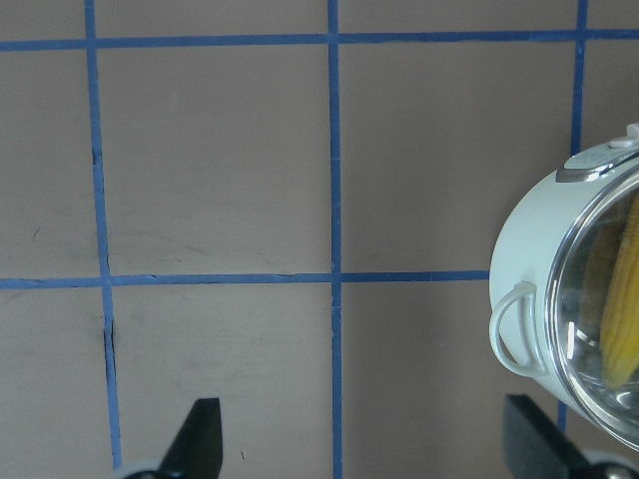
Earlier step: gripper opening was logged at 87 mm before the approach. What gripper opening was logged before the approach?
The gripper opening was logged at 87 mm.
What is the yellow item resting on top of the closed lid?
The yellow item isn't on top of the lid; it is inside the container, seen through the glass.
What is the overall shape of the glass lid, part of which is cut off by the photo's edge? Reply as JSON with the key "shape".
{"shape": "round"}
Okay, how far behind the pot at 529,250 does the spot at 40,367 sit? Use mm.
112
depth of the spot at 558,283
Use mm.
342
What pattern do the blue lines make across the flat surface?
The blue lines form a grid of large squares.
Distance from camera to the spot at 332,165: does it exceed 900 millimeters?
No.
